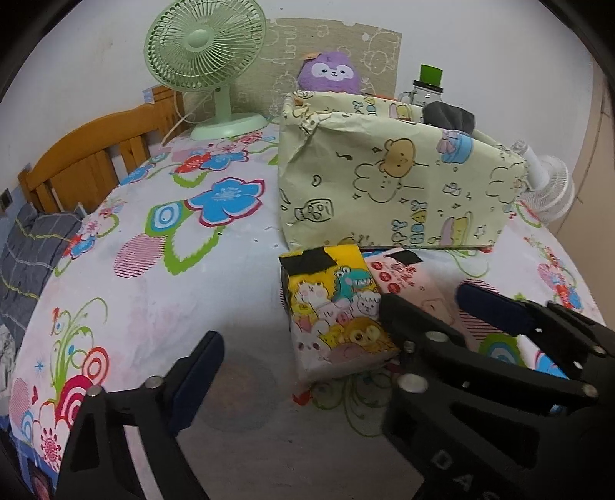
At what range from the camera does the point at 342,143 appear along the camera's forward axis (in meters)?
0.11

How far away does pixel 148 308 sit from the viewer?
0.14m

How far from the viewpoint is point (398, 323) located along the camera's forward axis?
90 millimetres

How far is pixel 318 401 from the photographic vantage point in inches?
4.21

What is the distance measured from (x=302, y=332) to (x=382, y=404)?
0.191ft

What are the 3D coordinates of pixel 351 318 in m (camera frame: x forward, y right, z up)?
(0.114, 0.020, -0.025)

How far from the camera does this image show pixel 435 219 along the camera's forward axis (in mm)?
153

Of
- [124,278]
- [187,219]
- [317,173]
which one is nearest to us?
[317,173]

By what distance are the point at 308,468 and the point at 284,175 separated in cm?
15.3

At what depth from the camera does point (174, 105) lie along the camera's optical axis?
0.42 meters

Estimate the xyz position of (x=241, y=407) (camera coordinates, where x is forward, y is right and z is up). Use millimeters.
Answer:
(102, -35, -71)

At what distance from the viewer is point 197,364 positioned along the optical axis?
7.7cm

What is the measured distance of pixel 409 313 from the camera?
0.09 meters

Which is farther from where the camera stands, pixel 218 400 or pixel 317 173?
pixel 317 173

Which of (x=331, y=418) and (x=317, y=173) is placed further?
(x=317, y=173)

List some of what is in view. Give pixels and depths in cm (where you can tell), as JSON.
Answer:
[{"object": "wooden headboard", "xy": [88, 158]}, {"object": "purple plush", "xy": [331, 73], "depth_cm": 37.8}, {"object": "green desk fan", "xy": [204, 42]}, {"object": "yellow tissue pack", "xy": [338, 308], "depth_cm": 11.7}]

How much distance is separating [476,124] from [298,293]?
82.9 cm
